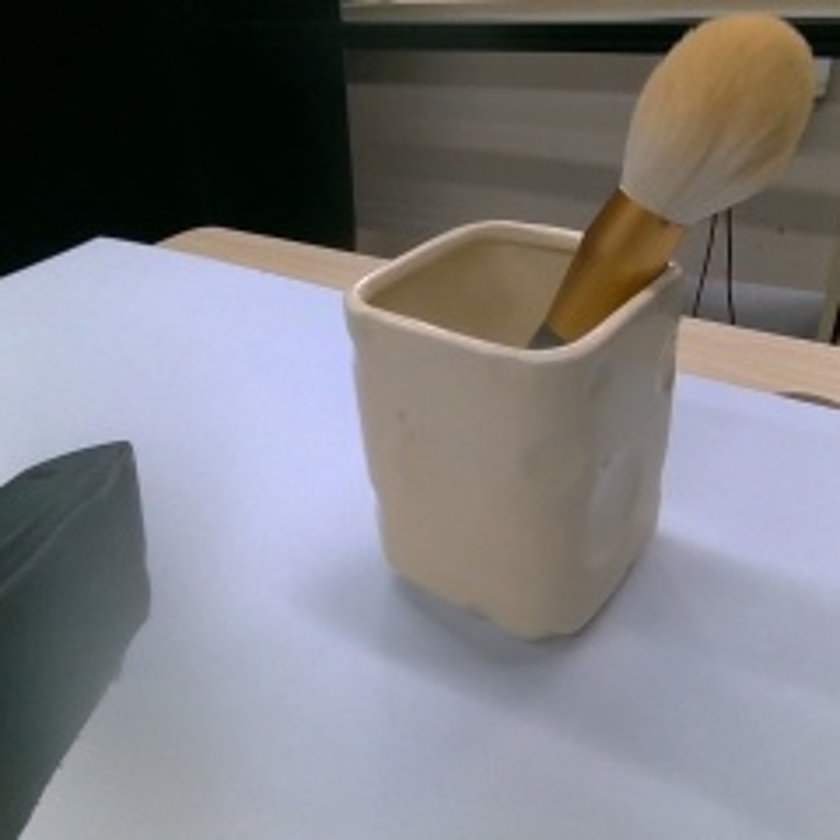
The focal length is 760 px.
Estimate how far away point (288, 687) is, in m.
0.24
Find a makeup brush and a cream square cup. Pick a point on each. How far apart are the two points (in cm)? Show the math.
Makeup brush: pixel (722, 113), depth ~ 18.4 cm
Cream square cup: pixel (516, 435), depth ~ 19.5 cm
Difference in the image plane ~ 9.2 cm
Depth difference = 19.5 - 18.4 = 1.1 cm
Straight-line distance = sqrt(difference in the image plane**2 + depth difference**2) = sqrt(9.2**2 + 1.1**2) = 9.3 cm
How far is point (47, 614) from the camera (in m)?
0.07
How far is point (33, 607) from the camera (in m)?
0.07
